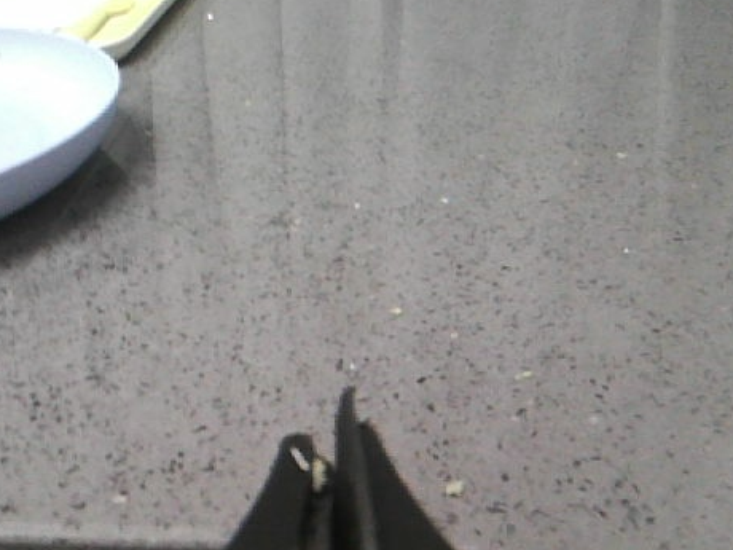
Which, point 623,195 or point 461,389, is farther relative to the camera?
point 623,195

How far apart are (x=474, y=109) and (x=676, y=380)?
0.673 ft

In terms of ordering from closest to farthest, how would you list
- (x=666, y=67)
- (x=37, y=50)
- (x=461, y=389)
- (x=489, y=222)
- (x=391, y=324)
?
(x=461, y=389)
(x=391, y=324)
(x=489, y=222)
(x=37, y=50)
(x=666, y=67)

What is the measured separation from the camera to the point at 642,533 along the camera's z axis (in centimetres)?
17.8

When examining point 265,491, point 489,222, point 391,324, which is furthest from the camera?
point 489,222

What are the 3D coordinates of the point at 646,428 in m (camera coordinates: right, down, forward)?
(0.071, 0.039, 0.206)

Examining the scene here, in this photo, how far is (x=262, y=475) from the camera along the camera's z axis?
189 mm

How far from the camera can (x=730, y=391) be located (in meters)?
0.218

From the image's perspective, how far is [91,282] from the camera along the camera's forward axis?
25.8 centimetres

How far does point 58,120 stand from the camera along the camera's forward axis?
0.357 metres

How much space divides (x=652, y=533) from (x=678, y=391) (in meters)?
0.052

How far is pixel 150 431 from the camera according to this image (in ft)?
0.658

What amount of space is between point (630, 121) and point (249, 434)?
261mm

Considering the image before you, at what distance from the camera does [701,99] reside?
403 millimetres

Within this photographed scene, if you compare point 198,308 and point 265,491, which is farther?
point 198,308

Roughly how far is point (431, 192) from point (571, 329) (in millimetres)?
97

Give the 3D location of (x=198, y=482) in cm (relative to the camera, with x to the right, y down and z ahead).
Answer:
(-4.0, 5.0, 18.7)

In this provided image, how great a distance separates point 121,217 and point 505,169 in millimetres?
158

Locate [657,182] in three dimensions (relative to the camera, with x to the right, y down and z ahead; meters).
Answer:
(0.116, -0.037, 0.325)

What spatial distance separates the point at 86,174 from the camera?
0.328m

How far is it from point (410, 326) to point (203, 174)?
0.442ft

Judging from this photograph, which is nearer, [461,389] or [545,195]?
[461,389]

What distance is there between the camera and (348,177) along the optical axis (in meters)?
0.327
